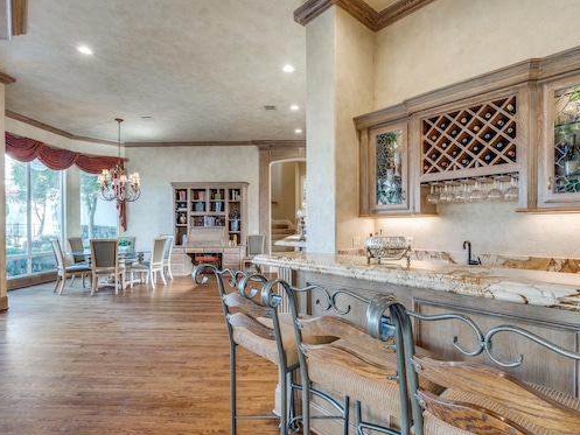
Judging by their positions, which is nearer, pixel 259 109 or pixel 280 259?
pixel 280 259

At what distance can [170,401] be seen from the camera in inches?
99.1

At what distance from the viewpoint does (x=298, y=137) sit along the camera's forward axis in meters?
8.41

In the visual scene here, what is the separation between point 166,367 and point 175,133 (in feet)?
20.4

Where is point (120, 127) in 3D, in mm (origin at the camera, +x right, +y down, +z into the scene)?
(-3566, -1891, 7745)

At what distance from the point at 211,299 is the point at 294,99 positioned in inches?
141

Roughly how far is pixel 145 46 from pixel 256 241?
485 cm

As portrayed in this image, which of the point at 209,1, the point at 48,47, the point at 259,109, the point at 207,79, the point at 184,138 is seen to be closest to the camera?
the point at 209,1

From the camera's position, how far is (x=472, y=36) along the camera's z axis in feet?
9.75

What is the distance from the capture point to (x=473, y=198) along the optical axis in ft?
9.18

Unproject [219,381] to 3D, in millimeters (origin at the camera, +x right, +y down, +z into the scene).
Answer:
(-553, 1312, 2815)

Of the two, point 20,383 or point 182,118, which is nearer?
point 20,383

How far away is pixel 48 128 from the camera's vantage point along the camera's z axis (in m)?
7.61

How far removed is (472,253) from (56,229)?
8193 mm

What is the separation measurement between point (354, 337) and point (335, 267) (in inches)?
25.6

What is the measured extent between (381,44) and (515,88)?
5.26 feet

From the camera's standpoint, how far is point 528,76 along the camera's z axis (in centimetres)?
232

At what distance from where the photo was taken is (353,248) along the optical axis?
10.7 ft

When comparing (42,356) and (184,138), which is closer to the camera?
(42,356)

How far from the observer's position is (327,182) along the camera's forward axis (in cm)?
323

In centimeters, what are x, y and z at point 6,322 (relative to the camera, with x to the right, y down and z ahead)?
(-357, 133, 460)

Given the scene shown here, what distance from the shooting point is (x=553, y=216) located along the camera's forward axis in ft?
8.57

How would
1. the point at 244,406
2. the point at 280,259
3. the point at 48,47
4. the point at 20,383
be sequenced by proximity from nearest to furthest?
the point at 280,259 → the point at 244,406 → the point at 20,383 → the point at 48,47
